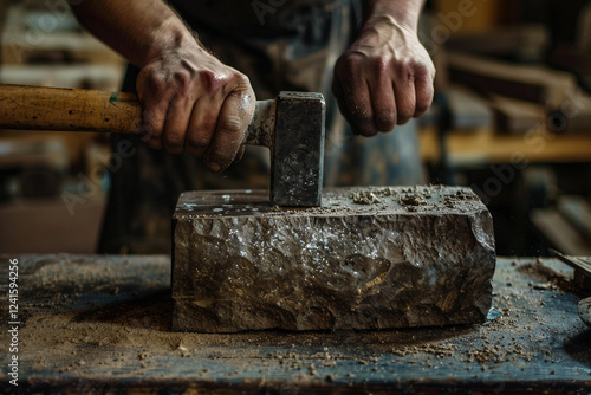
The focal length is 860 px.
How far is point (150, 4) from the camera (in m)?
0.85
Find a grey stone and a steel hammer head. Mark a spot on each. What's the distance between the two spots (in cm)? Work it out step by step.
Grey stone: at (332, 260), depth ≈ 73.0 cm
Steel hammer head: at (292, 146), depth ≈ 75.8 cm
Difference in the image plane ≈ 10.4 cm
Depth difference = 75.8 - 73.0 = 2.8 cm
Distance = √(difference in the image plane² + depth difference²) = √(10.4² + 2.8²) = 10.8 cm
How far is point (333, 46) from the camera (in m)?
1.10
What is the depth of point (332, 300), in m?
0.74
